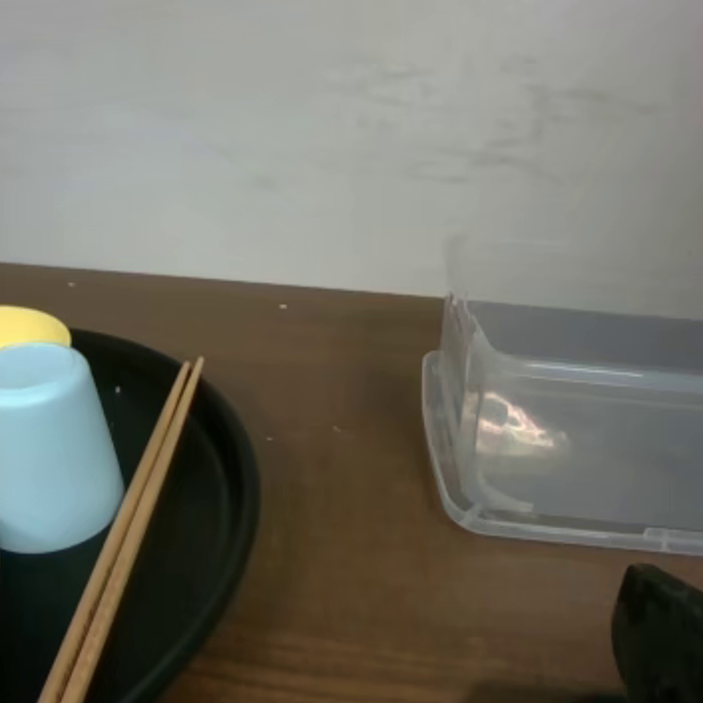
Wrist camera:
Operator: Tell me the sideways offset of the wooden chopstick at (76, 630) relative to the end effector. Round it.
Robot: Estimate: 10 cm to the left.
Operator: Please estimate the fingertips' distance from the round black tray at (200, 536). Round it.
Robot: Estimated at 25 cm.
Operator: How far are you from the blue cup? Measure from the fingertips. Round it.
Robot: Distance is 24 cm.
